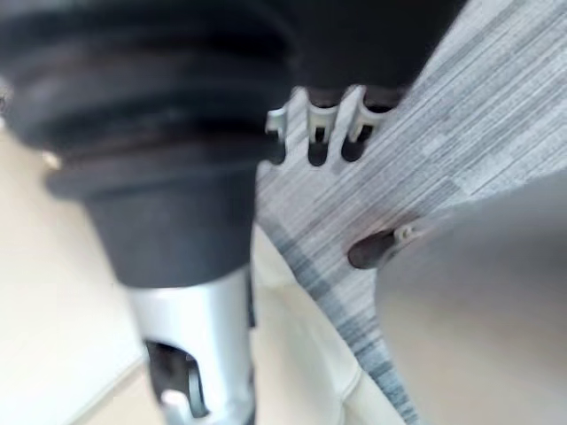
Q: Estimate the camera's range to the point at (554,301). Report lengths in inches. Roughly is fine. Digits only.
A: 4
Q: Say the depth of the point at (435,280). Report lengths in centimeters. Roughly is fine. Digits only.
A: 16
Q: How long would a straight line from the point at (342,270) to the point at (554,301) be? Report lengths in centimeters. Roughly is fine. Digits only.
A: 48
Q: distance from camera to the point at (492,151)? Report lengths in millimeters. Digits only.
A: 494
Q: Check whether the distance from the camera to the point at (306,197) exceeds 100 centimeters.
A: No.
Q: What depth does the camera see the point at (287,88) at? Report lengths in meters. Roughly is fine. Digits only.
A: 0.06
